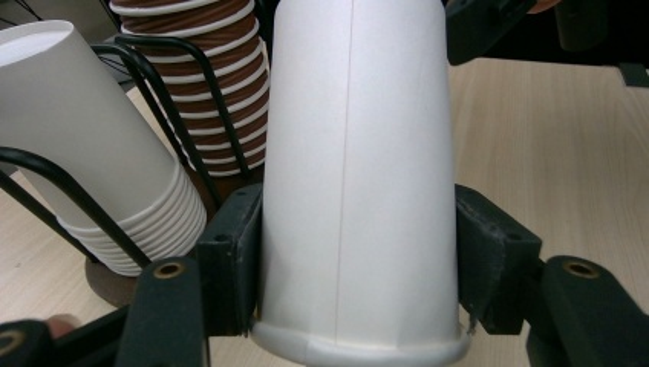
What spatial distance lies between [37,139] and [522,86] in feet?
1.294

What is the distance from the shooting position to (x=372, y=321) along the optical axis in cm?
6.7

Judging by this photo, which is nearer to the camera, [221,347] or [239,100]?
[221,347]

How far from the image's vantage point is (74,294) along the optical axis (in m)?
0.228

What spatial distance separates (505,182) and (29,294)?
357mm

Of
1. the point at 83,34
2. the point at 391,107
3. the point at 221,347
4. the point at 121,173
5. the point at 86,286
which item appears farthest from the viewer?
the point at 83,34

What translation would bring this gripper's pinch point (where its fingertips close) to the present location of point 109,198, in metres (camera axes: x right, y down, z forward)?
(-0.123, 0.000, 0.060)

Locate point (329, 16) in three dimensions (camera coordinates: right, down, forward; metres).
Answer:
(0.001, -0.039, 0.077)

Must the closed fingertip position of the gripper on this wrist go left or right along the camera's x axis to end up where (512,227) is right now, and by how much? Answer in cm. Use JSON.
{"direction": "right", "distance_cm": 3.0}

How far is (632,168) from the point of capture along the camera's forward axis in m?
0.254

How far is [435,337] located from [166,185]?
179 mm

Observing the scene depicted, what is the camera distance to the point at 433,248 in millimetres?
72

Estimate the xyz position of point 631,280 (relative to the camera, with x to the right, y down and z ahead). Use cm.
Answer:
(18.3, 5.8, 19.7)

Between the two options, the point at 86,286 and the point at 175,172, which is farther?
the point at 86,286

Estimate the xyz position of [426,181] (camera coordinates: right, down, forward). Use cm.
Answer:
(2.3, -0.1, 7.4)

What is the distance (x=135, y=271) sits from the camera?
213mm

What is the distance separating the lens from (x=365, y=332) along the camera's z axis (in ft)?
0.218

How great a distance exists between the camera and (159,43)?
0.190 metres

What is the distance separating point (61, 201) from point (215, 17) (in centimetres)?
13.2

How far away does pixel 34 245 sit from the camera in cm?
26.2

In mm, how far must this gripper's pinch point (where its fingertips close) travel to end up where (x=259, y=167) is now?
177

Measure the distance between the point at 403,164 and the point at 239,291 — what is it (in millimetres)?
45

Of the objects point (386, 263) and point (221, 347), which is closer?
point (386, 263)

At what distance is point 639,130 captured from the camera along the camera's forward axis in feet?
0.925

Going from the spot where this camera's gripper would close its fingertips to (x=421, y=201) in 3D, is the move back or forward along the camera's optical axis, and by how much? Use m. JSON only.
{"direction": "back", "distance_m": 0.040}

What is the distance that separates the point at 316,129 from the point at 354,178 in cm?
1.4

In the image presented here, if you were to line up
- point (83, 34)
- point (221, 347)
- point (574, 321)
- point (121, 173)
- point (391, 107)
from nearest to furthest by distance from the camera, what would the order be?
point (574, 321)
point (391, 107)
point (121, 173)
point (221, 347)
point (83, 34)
